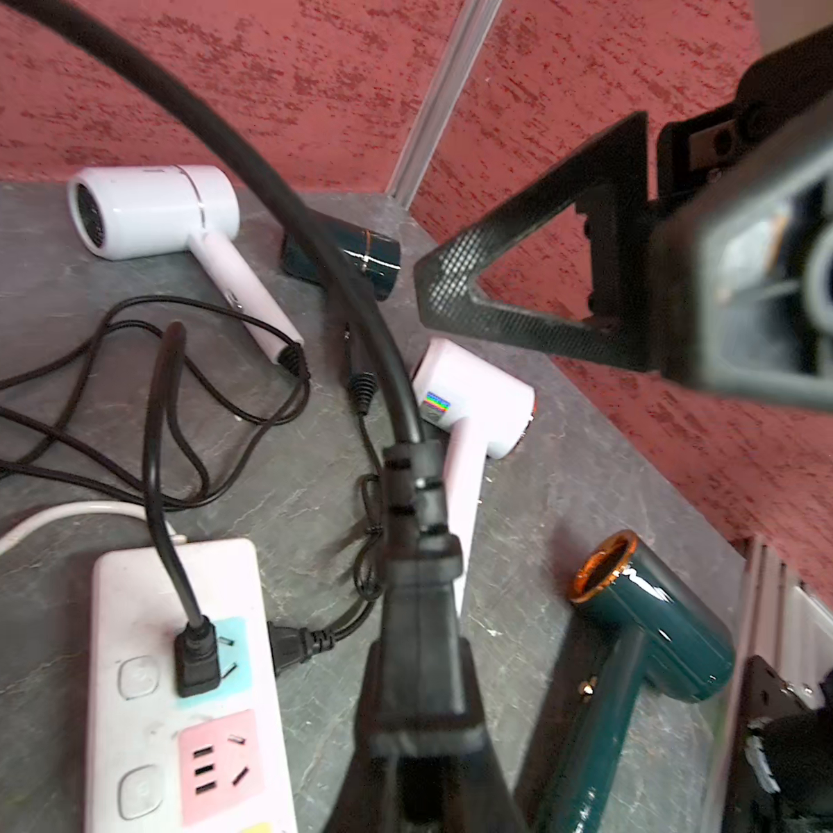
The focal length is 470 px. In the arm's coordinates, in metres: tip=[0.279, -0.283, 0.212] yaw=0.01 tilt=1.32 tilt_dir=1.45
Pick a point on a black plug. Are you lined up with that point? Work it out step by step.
Black plug: at (198, 640)
Going straight down, the gripper lands at: (229, 831)
Error right in the picture ≈ -0.041 m
Error up in the picture ≈ 0.050 m
Picture right, in the arm's axes = (cos(yaw), sin(yaw)) = (cos(0.01), sin(0.01)) = (1.000, 0.010)
Picture up, in the arm's axes = (-sin(yaw), cos(yaw)) = (-0.010, 1.000)
Move = error right × picture right + error up × picture up = -0.041 × (1.000, 0.010) + 0.050 × (-0.010, 1.000) = (-0.042, 0.050) m
Target = tip + move = (0.279, -0.283) + (-0.042, 0.050) = (0.237, -0.233) m
Length of the move = √((-0.042)² + 0.050²) = 0.065 m
Lined up (within 0.02 m)? 0.065 ≥ 0.02, so no
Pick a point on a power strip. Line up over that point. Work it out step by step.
Power strip: at (188, 761)
Going straight down, the gripper lands at: (229, 831)
Error right in the picture ≈ -0.029 m
Error up in the picture ≈ 0.017 m
Picture right, in the arm's axes = (cos(yaw), sin(yaw)) = (cos(0.01), sin(0.01)) = (1.000, 0.010)
Picture up, in the arm's axes = (-sin(yaw), cos(yaw)) = (-0.010, 1.000)
Move = error right × picture right + error up × picture up = -0.029 × (1.000, 0.010) + 0.017 × (-0.010, 1.000) = (-0.029, 0.017) m
Target = tip + move = (0.279, -0.283) + (-0.029, 0.017) = (0.250, -0.266) m
Length of the move = √((-0.029)² + 0.017²) = 0.034 m
Lined up to begin with (within 0.02 m)? 0.034 ≥ 0.02, so no
